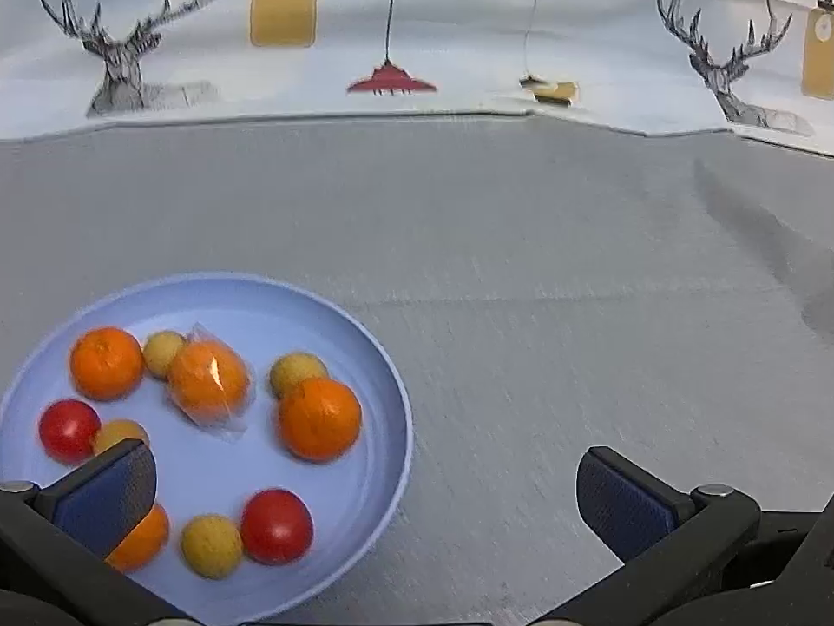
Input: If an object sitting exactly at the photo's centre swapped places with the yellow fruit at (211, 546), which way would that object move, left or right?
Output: Left
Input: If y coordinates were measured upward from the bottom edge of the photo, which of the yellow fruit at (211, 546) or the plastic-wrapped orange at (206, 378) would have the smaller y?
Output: The yellow fruit
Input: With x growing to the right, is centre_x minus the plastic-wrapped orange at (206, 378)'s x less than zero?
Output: No
